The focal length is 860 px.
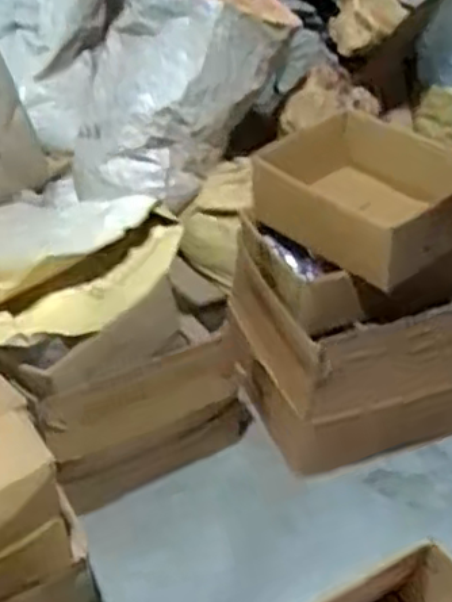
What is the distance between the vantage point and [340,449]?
161.2 cm

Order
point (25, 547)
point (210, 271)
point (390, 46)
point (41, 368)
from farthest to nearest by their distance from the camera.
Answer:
point (210, 271)
point (390, 46)
point (41, 368)
point (25, 547)

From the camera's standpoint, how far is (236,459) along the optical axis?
1.624 m

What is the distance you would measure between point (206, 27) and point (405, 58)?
394 mm

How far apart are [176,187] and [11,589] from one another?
841 millimetres

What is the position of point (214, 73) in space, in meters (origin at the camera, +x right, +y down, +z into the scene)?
(-0.023, -0.407, 1.570)

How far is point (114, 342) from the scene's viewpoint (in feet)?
4.576

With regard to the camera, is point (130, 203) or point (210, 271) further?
point (210, 271)

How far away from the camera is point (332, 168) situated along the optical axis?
1.562 meters

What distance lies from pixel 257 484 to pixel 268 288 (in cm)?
37.7

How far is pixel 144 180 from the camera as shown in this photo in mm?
1720

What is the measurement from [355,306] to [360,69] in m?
0.465

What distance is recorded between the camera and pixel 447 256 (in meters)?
1.473

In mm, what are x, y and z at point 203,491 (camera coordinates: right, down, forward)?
(-41, 350, 1577)

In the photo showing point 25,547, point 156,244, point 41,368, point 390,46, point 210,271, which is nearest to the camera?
point 25,547

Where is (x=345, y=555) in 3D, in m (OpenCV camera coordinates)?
(0.207, 0.444, 1.521)

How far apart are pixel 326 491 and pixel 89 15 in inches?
42.94

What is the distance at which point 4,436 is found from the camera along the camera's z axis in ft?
3.951

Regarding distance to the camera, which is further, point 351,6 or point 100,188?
point 100,188

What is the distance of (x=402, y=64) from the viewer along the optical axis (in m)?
1.681

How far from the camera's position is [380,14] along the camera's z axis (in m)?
1.555

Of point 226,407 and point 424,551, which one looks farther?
point 226,407

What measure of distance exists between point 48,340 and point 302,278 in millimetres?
431
